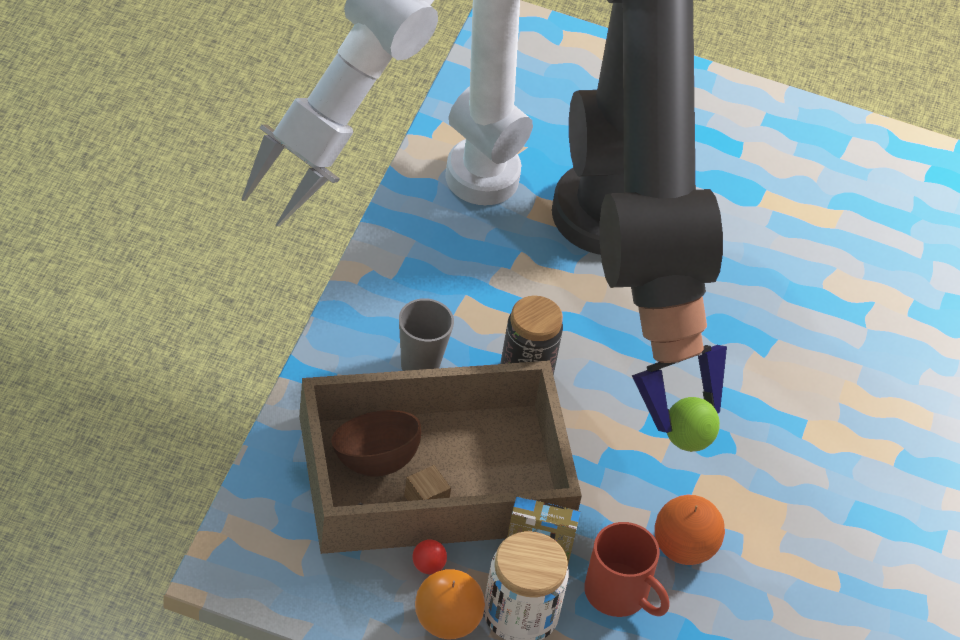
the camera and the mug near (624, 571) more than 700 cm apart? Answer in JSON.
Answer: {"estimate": false}
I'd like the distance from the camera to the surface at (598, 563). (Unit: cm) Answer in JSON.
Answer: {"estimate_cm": 286}
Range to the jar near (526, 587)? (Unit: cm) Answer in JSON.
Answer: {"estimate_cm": 279}
